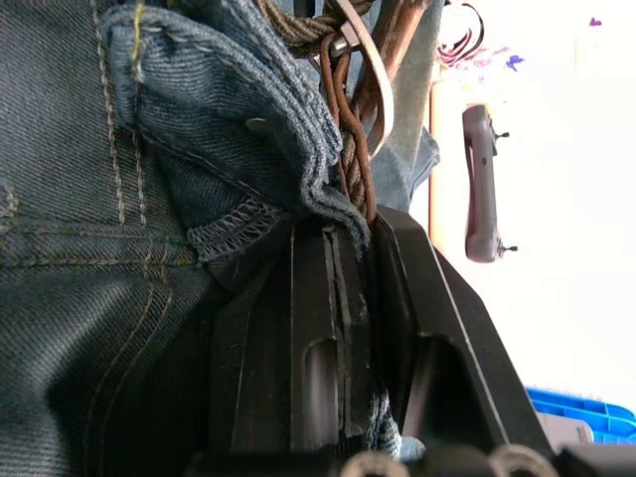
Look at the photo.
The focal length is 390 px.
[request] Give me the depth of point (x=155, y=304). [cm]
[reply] 9.5 centimeters
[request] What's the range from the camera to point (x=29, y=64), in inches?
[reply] 3.1 inches
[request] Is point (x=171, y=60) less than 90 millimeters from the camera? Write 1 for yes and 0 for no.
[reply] 1
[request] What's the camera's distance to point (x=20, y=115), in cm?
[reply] 7.8 centimeters
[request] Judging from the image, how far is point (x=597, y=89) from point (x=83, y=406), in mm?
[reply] 816 millimeters
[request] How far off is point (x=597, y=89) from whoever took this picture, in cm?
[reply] 64.7 centimeters
